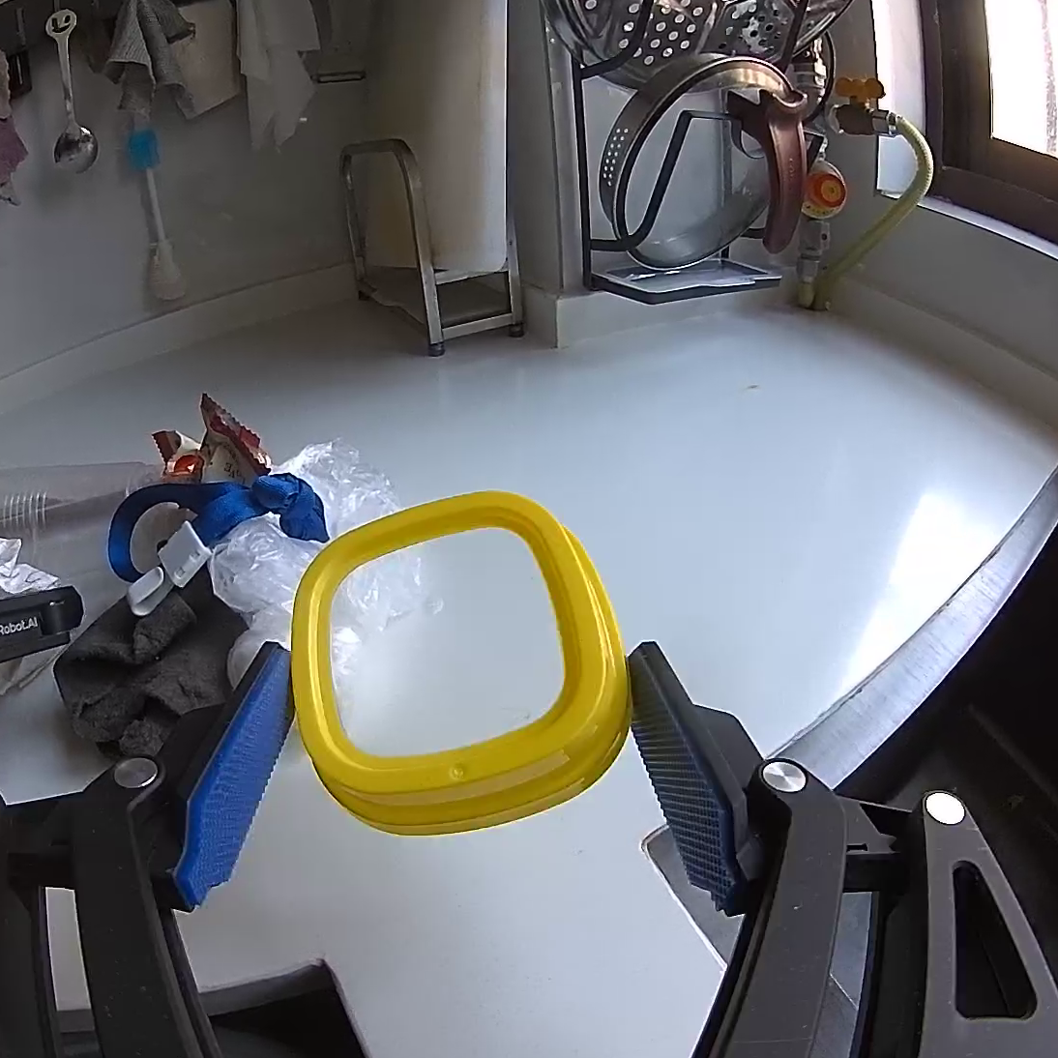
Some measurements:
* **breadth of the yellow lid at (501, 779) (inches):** 2.5
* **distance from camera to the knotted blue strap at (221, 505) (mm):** 200
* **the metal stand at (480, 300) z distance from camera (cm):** 45.0
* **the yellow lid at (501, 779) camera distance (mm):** 94
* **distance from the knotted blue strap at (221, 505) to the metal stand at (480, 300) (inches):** 12.5
